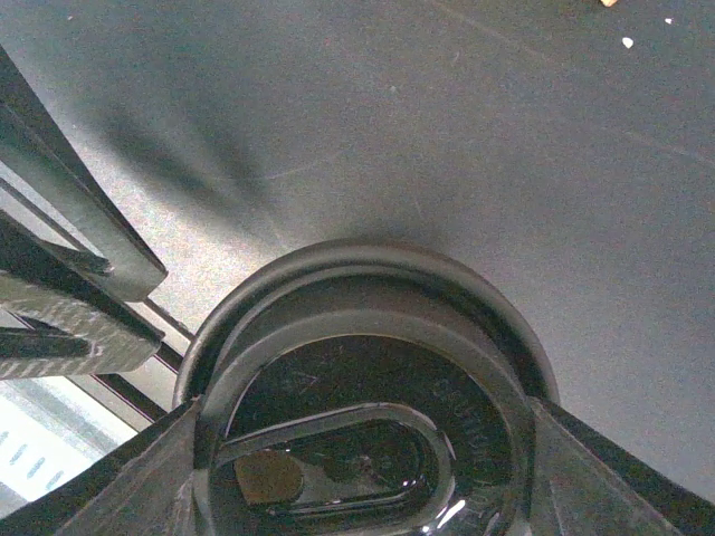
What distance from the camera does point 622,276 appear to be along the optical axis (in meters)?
0.200

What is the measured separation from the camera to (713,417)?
21.5 cm

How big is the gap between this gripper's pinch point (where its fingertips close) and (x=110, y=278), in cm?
9.4

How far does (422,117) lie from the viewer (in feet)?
0.609

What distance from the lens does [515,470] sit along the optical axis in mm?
85

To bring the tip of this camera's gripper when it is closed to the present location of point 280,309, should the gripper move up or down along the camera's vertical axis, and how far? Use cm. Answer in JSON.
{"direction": "up", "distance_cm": 2.5}

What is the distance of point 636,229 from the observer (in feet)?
0.638

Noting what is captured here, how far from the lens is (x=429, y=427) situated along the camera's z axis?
8.4 cm

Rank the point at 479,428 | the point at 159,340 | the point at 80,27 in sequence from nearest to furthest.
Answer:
1. the point at 479,428
2. the point at 159,340
3. the point at 80,27

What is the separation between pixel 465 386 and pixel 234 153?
0.149m

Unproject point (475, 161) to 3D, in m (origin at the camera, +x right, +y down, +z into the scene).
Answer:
(0.053, -0.047, 0.189)

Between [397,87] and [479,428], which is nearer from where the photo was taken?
[479,428]

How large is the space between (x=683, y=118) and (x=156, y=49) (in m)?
0.224

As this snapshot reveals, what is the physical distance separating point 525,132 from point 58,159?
0.557 ft

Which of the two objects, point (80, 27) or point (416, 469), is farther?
point (80, 27)

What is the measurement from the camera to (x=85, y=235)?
12.4 centimetres

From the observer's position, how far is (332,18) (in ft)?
0.583

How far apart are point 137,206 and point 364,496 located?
163mm

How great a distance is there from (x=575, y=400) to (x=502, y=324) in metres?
0.153

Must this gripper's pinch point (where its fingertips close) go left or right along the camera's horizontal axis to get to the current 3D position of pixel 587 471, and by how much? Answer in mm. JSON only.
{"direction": "right", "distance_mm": 32}

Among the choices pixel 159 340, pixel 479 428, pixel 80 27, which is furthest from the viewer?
pixel 80 27

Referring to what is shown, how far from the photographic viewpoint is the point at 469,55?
0.180 m

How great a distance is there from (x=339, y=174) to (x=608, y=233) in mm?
124

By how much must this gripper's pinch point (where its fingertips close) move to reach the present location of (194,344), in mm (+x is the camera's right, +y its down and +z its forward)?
(-38, -17, 1)

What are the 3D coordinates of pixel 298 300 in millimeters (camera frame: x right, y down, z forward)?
(-11, 6, 87)

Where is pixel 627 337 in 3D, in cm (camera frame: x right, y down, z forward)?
(13.1, 3.2, 20.6)

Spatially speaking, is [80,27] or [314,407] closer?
[314,407]
